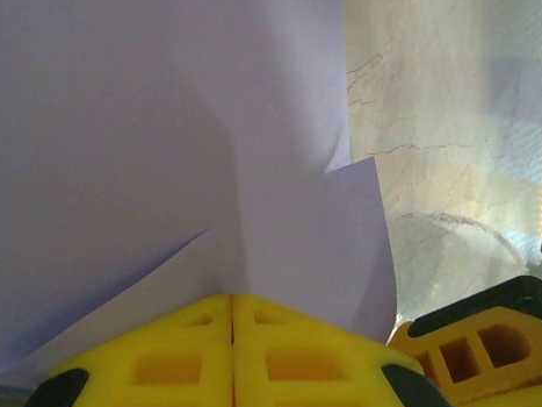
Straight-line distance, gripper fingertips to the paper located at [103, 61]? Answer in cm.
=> 5.7 cm
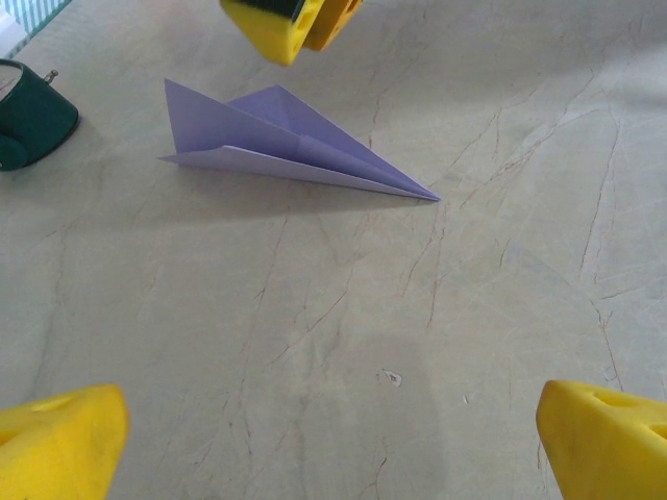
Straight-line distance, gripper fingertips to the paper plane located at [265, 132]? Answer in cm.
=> 20.6 cm
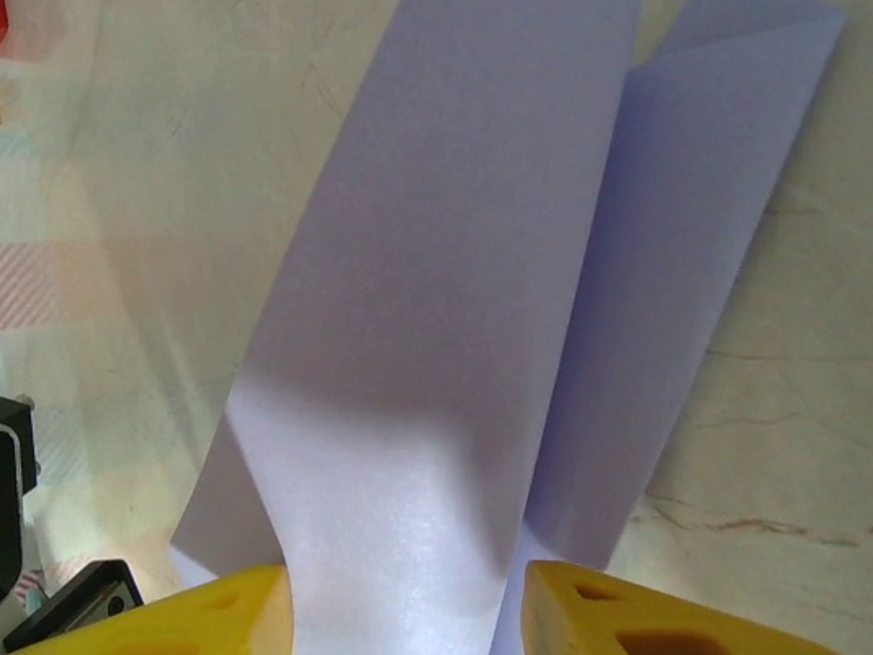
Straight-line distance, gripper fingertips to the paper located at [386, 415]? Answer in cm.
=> 2.8 cm
